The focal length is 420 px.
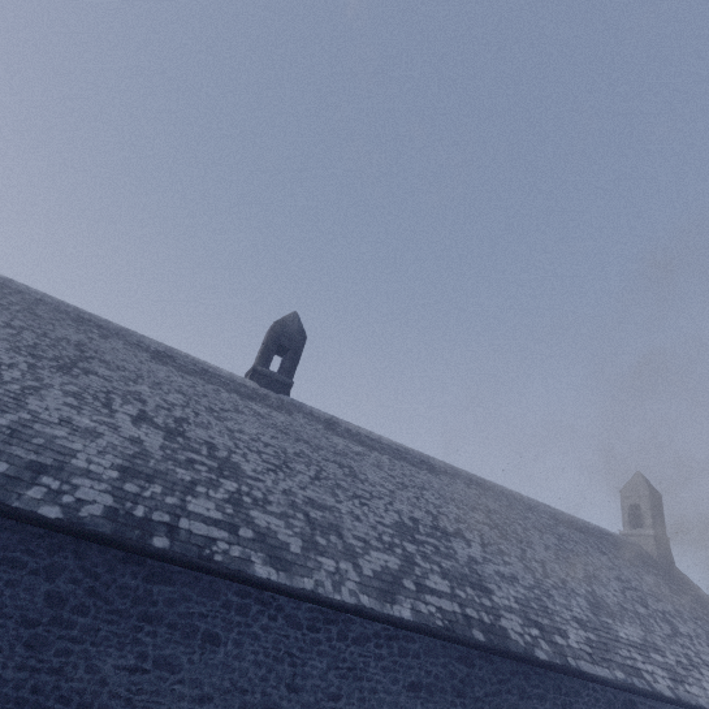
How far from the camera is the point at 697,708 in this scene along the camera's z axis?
13.0 metres

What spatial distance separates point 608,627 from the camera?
14.2 meters

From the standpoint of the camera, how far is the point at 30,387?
32.6 ft

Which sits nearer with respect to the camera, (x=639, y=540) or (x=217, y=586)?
(x=217, y=586)

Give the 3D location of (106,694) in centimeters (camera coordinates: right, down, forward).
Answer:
(-422, 575, 719)

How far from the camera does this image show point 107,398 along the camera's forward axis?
36.7 feet

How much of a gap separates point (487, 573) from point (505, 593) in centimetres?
70

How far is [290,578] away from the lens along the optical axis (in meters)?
9.10

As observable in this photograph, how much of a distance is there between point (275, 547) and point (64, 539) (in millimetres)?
4173

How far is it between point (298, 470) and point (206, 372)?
18.2 feet

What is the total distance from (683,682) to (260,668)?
13.7m

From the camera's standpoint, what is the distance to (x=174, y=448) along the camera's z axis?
10.9 m

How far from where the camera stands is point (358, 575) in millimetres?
10274

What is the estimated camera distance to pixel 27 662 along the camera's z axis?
686 centimetres

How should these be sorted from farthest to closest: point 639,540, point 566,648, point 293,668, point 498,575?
point 639,540
point 498,575
point 566,648
point 293,668

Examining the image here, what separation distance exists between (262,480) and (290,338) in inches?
310

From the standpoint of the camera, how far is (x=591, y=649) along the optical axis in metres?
12.7

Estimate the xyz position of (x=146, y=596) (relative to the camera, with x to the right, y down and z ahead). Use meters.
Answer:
(-3.89, 4.51, 7.85)

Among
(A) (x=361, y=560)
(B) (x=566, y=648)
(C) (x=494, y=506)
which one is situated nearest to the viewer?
(A) (x=361, y=560)

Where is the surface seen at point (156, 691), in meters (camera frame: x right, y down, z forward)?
(-3.50, 5.94, 7.52)

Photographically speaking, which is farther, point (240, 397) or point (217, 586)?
point (240, 397)

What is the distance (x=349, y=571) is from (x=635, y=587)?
49.3 ft

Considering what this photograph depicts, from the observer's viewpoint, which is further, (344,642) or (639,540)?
(639,540)
